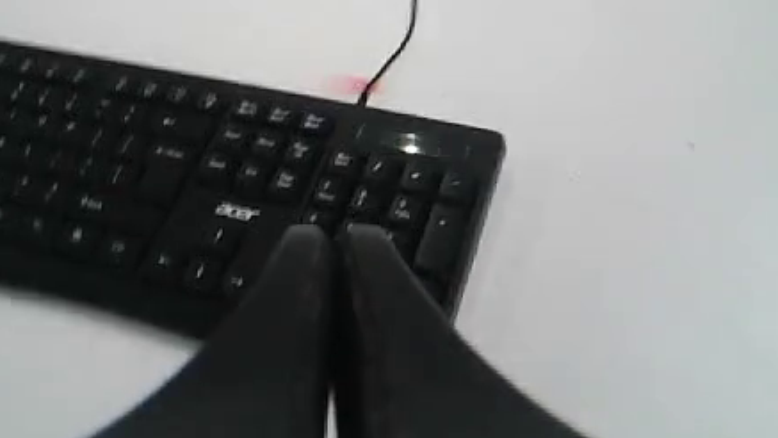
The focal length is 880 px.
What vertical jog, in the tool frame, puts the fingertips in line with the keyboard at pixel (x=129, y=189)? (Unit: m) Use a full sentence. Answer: The TCP, moving up or down in the end effector's frame to center on the keyboard at pixel (x=129, y=189), needs to go 0.127 m down.
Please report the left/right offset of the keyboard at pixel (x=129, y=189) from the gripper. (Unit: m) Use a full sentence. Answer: Measured sideways from the fingers, the position of the keyboard at pixel (x=129, y=189) is 0.096 m to the left.
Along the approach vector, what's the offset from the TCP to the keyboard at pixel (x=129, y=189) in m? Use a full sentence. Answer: Counting only the direction the gripper points, the keyboard at pixel (x=129, y=189) is ahead of the jaw tips by 0.297 m.
